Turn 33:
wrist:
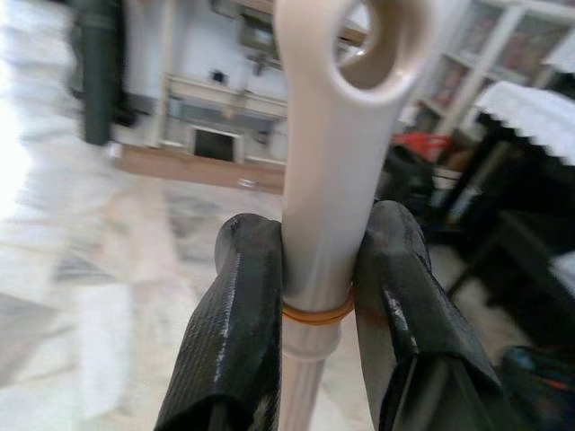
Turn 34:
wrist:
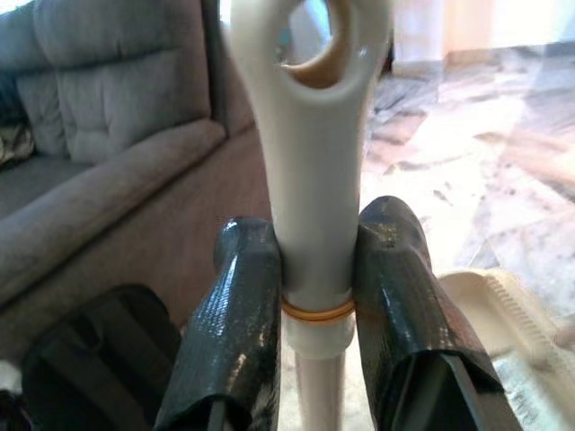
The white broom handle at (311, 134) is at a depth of 0.07 metres.
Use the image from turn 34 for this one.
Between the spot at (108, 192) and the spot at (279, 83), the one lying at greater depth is the spot at (108, 192).
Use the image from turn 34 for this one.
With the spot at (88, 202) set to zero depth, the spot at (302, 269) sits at -0.70 metres.
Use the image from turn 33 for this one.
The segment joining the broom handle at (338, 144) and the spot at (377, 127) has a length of 0.01 metres.
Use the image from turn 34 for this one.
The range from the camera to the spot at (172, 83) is 0.87 metres.
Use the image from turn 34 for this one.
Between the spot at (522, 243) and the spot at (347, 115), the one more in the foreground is the spot at (347, 115).
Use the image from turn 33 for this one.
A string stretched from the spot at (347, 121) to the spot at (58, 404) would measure 0.97 metres.
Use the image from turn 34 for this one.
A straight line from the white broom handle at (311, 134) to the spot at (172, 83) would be 0.91 metres long.
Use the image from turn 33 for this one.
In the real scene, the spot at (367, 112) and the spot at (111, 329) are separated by 1.01 metres, point to point.
